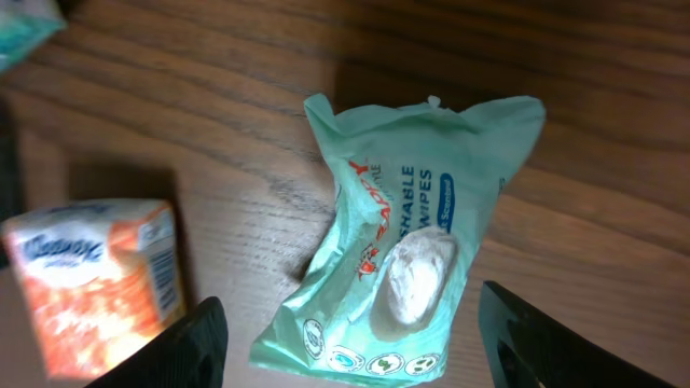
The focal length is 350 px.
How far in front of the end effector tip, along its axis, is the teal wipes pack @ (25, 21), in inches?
2.1 in

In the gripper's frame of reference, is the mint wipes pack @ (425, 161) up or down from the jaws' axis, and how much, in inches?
1.4 in up

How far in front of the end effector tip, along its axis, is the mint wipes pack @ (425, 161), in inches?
1.1 in

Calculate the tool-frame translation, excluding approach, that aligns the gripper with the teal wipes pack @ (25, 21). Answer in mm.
104 mm to the left, then 75 mm up

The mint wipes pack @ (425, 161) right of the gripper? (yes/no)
yes

